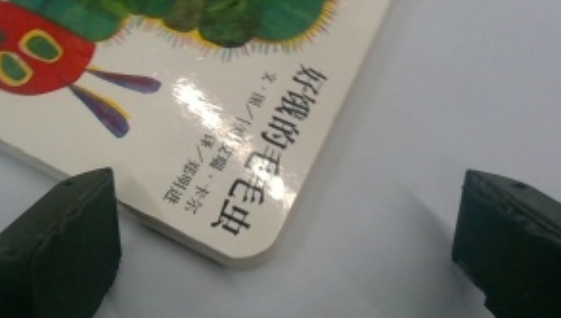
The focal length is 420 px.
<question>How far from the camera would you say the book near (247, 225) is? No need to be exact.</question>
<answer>around 10 centimetres</answer>
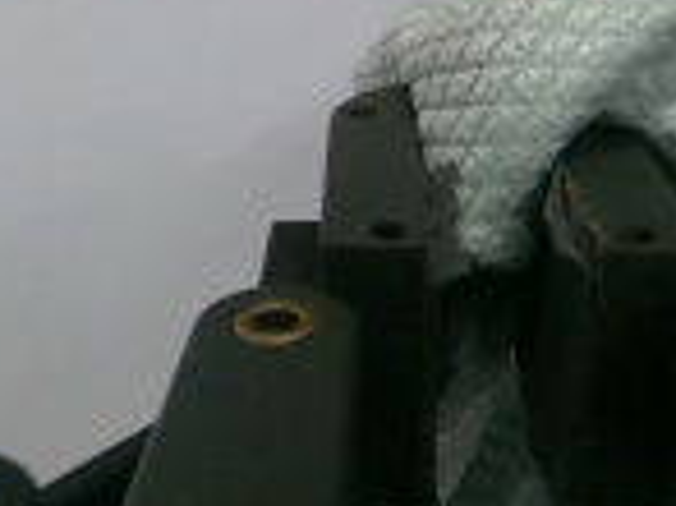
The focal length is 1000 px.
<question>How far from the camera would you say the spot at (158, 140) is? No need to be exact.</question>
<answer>around 23 centimetres</answer>
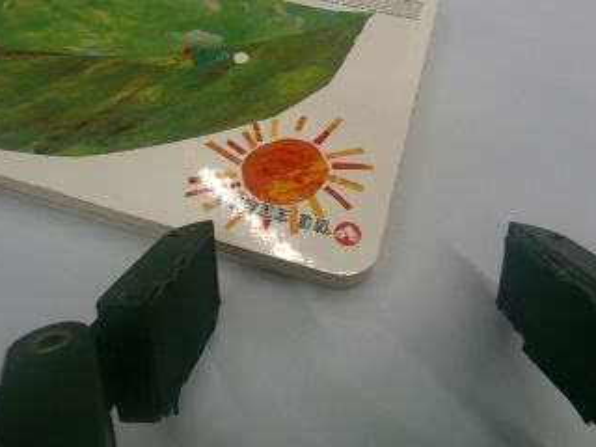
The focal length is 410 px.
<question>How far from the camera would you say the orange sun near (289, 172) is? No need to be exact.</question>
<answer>around 11 centimetres</answer>
